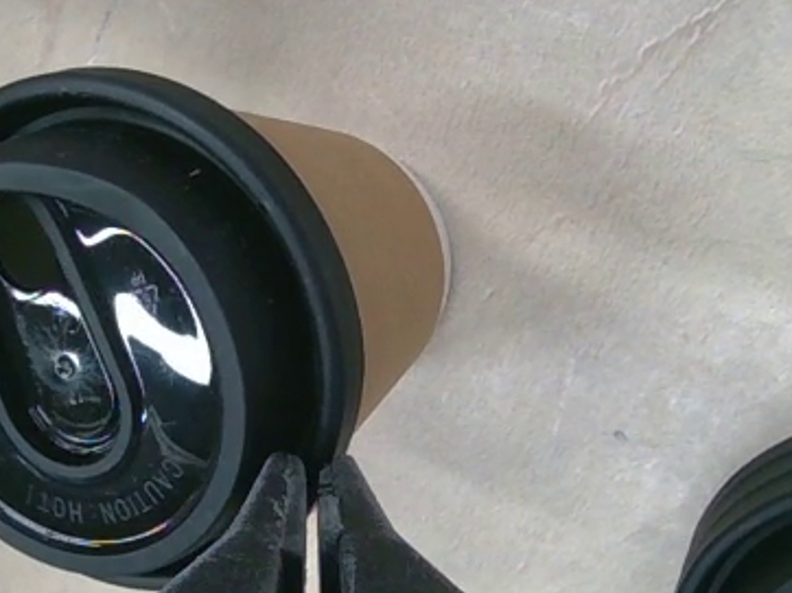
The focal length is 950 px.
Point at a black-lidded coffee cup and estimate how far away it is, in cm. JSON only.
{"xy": [167, 259], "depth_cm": 13.1}
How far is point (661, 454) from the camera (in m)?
0.22
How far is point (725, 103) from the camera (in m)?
0.19
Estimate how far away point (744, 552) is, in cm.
18.5
